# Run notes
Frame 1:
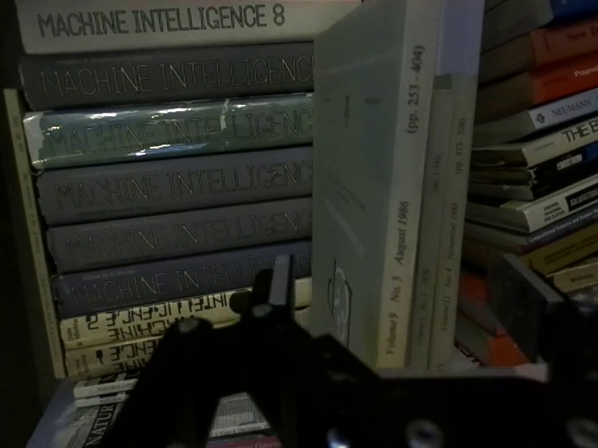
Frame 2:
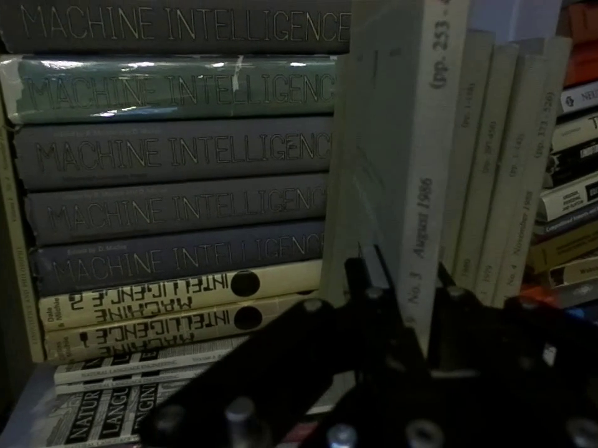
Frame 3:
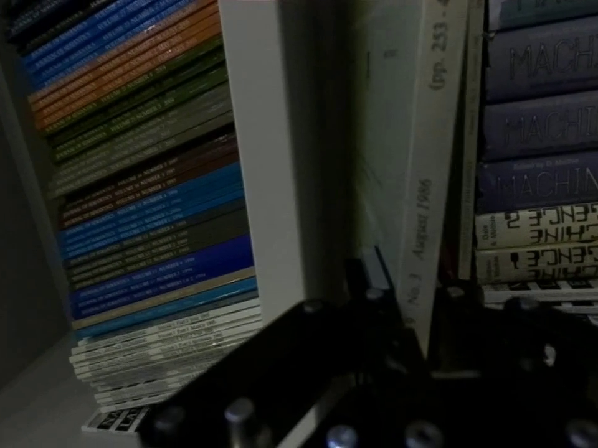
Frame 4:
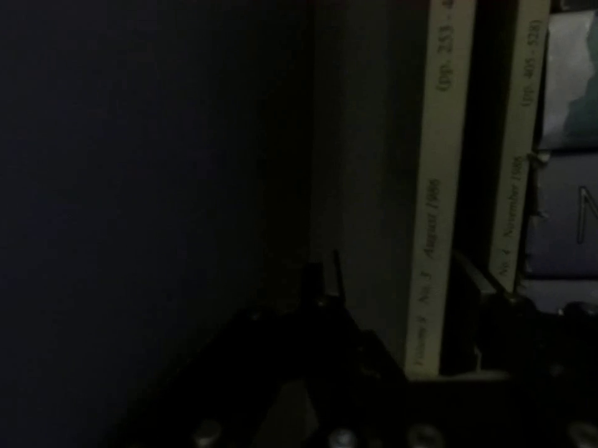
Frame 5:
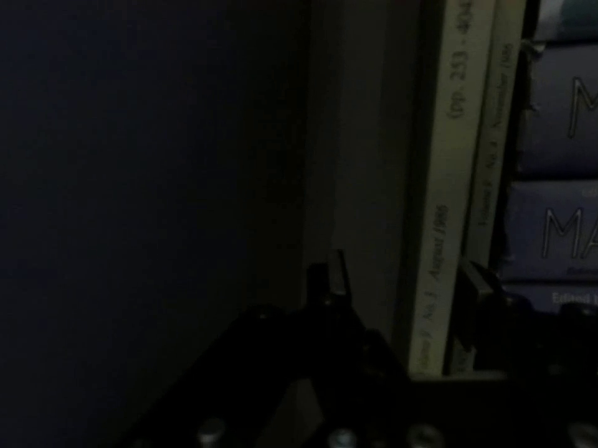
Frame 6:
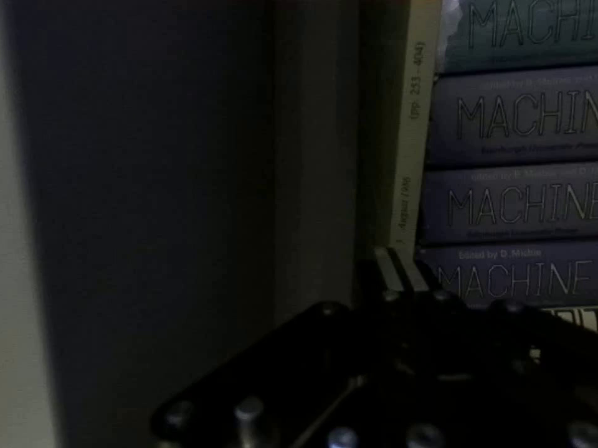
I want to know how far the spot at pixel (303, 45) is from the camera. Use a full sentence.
The spot at pixel (303, 45) is at a depth of 354 mm.

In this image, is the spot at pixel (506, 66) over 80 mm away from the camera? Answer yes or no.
yes

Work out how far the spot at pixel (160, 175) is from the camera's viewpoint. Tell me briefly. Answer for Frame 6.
The depth of the spot at pixel (160, 175) is 143 mm.

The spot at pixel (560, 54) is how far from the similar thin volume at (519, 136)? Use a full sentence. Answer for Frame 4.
Measured point to point, the similar thin volume at (519, 136) and the spot at pixel (560, 54) are 27 mm apart.

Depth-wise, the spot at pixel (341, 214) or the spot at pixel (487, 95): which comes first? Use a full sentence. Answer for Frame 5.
Between the spot at pixel (341, 214) and the spot at pixel (487, 95), the one that comes first in depth is the spot at pixel (487, 95).

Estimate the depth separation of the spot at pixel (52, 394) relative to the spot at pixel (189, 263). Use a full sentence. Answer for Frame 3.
The depth of the spot at pixel (52, 394) exceeds that of the spot at pixel (189, 263) by 142 mm.

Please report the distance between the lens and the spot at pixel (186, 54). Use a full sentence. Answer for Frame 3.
From the lens, the spot at pixel (186, 54) is about 312 mm away.

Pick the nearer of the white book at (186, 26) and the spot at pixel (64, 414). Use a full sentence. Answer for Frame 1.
Looking at the white book at (186, 26) and the spot at pixel (64, 414), what sits nearer the lens is the white book at (186, 26).

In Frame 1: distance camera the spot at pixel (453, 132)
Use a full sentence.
Looking through the camera, the spot at pixel (453, 132) is about 194 mm away.

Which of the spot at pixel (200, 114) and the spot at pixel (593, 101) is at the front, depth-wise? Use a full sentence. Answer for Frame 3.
Of the spot at pixel (200, 114) and the spot at pixel (593, 101), the camera is closer to the spot at pixel (593, 101).

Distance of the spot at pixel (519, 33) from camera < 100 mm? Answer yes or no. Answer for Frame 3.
no

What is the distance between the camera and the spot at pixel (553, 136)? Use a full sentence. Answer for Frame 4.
The spot at pixel (553, 136) appears at a camera distance of 136 mm.

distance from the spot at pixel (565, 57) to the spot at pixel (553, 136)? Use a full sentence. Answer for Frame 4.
The spot at pixel (565, 57) and the spot at pixel (553, 136) are 24 mm apart.

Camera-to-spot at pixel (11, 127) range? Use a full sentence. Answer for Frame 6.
The camera's distance to the spot at pixel (11, 127) comes out to 83 mm.

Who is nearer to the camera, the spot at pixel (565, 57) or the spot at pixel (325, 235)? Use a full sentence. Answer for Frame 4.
Of the spot at pixel (565, 57) and the spot at pixel (325, 235), the one in front from the camera's view is the spot at pixel (565, 57).

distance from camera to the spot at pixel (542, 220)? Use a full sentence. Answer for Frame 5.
The camera sees the spot at pixel (542, 220) at a depth of 151 mm.

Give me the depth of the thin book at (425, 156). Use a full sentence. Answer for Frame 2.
Looking through the camera, the thin book at (425, 156) is about 107 mm away.

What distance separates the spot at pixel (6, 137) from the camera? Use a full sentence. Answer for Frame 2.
The z-distance from the camera to the spot at pixel (6, 137) is 281 mm.

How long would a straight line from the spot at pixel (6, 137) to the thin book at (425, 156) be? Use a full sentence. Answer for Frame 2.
The real-world distance between the spot at pixel (6, 137) and the thin book at (425, 156) is approximately 283 mm.

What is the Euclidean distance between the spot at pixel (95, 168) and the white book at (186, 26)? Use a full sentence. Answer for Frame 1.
The Euclidean distance from the spot at pixel (95, 168) to the white book at (186, 26) measures 128 mm.

